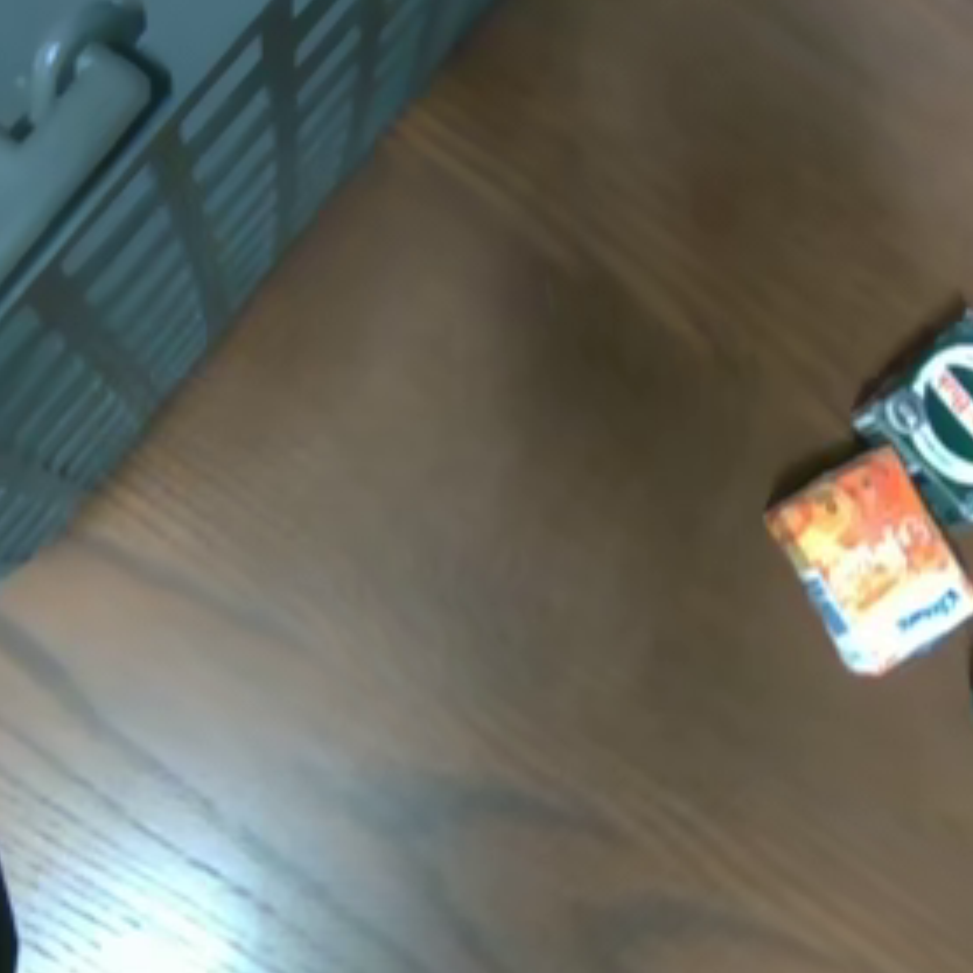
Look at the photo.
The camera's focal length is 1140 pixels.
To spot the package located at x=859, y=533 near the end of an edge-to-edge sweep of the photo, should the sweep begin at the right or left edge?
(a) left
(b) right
(a) left
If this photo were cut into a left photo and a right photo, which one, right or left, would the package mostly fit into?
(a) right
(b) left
(a) right
